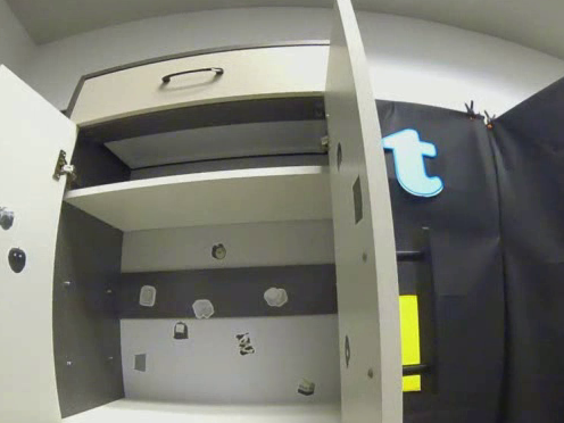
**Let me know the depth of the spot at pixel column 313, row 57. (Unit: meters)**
about 0.668 m

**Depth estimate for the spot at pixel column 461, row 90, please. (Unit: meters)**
about 1.370 m

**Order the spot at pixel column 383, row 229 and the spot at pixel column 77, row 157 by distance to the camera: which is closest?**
the spot at pixel column 383, row 229

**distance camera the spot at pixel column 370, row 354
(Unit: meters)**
about 0.235 m

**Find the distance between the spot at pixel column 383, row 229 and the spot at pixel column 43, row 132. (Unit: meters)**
about 0.579 m

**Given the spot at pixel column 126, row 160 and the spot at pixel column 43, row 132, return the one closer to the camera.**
the spot at pixel column 43, row 132

